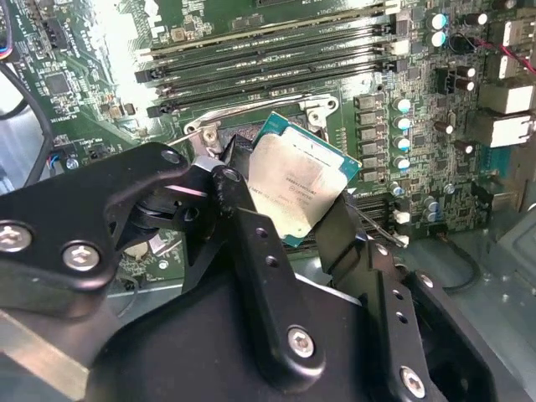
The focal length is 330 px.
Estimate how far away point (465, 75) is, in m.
0.20
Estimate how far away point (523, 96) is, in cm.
19.1
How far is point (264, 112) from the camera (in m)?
0.22
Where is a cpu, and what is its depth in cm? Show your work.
Position in the image: (297, 185)
Endpoints: (250, 158), (330, 207)
Size in pixels = sqrt((330 - 250)**2 + (207 - 158)**2) = 94 px
Real size ~ 4.3 cm
Distance = focal length * real size / size in pixels = 330 * 4.3 / 94 = 15.1 cm
